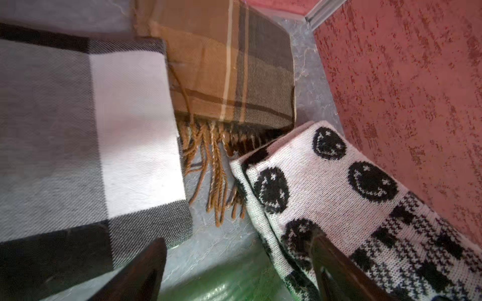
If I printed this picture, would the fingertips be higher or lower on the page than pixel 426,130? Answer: lower
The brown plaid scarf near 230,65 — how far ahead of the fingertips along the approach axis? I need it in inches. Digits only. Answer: 9.0
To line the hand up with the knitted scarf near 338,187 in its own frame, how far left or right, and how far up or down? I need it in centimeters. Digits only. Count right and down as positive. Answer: [14.4, 6.9]
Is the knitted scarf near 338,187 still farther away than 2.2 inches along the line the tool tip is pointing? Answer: yes
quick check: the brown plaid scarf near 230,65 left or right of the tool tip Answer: left
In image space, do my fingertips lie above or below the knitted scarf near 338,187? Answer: below
